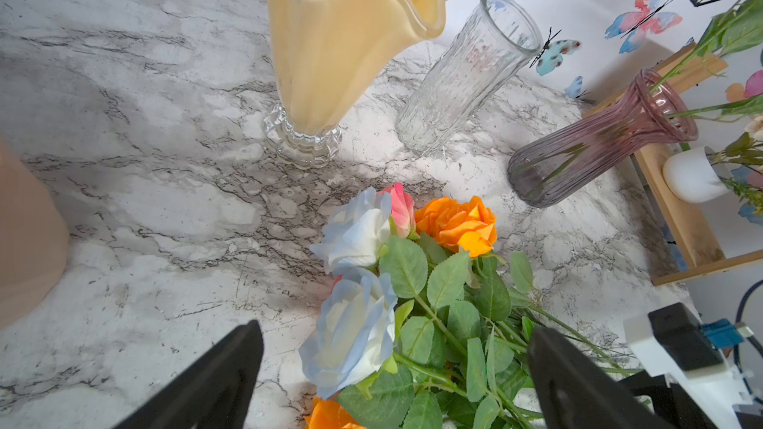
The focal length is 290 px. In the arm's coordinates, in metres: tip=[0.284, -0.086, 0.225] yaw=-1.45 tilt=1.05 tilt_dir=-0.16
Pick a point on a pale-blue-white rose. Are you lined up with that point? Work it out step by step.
Pale-blue-white rose: pixel (348, 347)
Spot straight below the gripper: (318, 347)
Gap right in the picture: about 0.015 m
Gap up in the picture: about 0.000 m
Picture right, in the arm's axes = (cos(yaw), sin(yaw)) = (cos(-1.45), sin(-1.45)) = (0.121, -0.993)
Picture up, in the arm's axes = (-sin(yaw), cos(yaw)) = (0.993, 0.121)
Move = gap right * picture right + gap up * picture up = 0.015 * (0.121, -0.993) + 0.000 * (0.993, 0.121) = (0.002, -0.015) m
Goal = tip + move = (0.284, -0.086) + (0.002, -0.015) = (0.286, -0.101) m
Length of the move = sqrt(0.002^2 + (-0.015)^2) = 0.015 m
Lined up (within 0.02 m)? 0.015 < 0.02, so yes
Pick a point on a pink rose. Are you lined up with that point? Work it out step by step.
Pink rose: pixel (403, 210)
Spot straight below the gripper: (318, 347)
Gap right in the picture: about 0.060 m
Gap up in the picture: about 0.097 m
Picture right, in the arm's axes = (cos(yaw), sin(yaw)) = (cos(-1.45), sin(-1.45)) = (0.121, -0.993)
Picture up, in the arm's axes = (-sin(yaw), cos(yaw)) = (0.993, 0.121)
Move = gap right * picture right + gap up * picture up = 0.060 * (0.121, -0.993) + 0.097 * (0.993, 0.121) = (0.104, -0.048) m
Goal = tip + move = (0.284, -0.086) + (0.104, -0.048) = (0.388, -0.134) m
Length of the move = sqrt(0.104^2 + (-0.048)^2) = 0.115 m
Lined up (within 0.02 m)? 0.115 >= 0.02, so no
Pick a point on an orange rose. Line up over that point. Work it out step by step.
Orange rose: pixel (457, 224)
Spot straight below the gripper: (318, 347)
Gap right in the picture: about 0.127 m
Gap up in the picture: about 0.101 m
Picture right, in the arm's axes = (cos(yaw), sin(yaw)) = (cos(-1.45), sin(-1.45)) = (0.121, -0.993)
Picture up, in the arm's axes = (-sin(yaw), cos(yaw)) = (0.993, 0.121)
Move = gap right * picture right + gap up * picture up = 0.127 * (0.121, -0.993) + 0.101 * (0.993, 0.121) = (0.116, -0.114) m
Goal = tip + move = (0.284, -0.086) + (0.116, -0.114) = (0.400, -0.200) m
Length of the move = sqrt(0.116^2 + (-0.114)^2) = 0.163 m
Lined up before moving (within 0.02 m)? 0.163 >= 0.02, so no
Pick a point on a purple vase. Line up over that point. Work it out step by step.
Purple vase: pixel (557, 163)
Spot straight below the gripper: (318, 347)
Gap right in the picture: about 0.312 m
Gap up in the picture: about 0.216 m
Picture right, in the arm's axes = (cos(yaw), sin(yaw)) = (cos(-1.45), sin(-1.45)) = (0.121, -0.993)
Picture up, in the arm's axes = (-sin(yaw), cos(yaw)) = (0.993, 0.121)
Move = gap right * picture right + gap up * picture up = 0.312 * (0.121, -0.993) + 0.216 * (0.993, 0.121) = (0.252, -0.284) m
Goal = tip + move = (0.284, -0.086) + (0.252, -0.284) = (0.536, -0.370) m
Length of the move = sqrt(0.252^2 + (-0.284)^2) = 0.380 m
Lined up before moving (within 0.02 m)? 0.380 >= 0.02, so no
